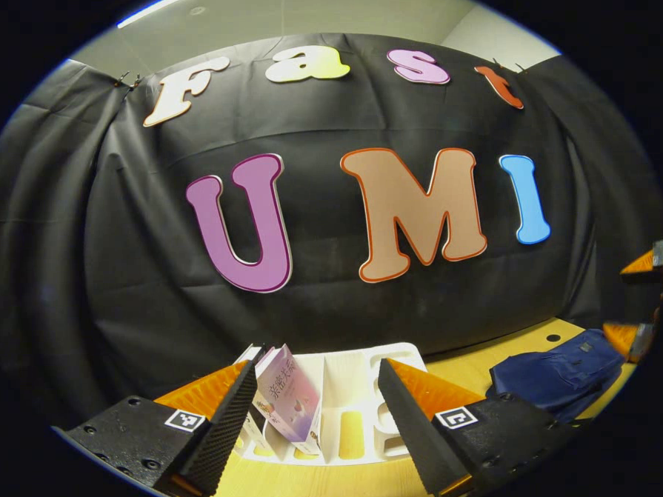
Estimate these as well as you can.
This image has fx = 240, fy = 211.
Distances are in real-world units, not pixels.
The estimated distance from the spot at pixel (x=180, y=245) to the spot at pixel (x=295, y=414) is 47cm.
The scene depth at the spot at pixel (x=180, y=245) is 47cm.
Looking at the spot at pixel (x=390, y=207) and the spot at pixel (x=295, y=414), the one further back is the spot at pixel (x=390, y=207).
